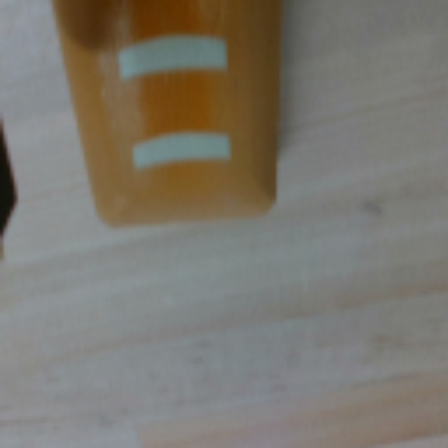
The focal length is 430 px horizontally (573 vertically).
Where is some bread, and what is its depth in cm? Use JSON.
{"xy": [166, 106], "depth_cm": 9.0}
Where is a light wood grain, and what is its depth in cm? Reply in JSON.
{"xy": [264, 334], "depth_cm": 16.2}
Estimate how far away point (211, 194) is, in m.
0.100
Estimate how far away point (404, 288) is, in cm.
15.3
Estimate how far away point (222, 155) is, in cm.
9.6
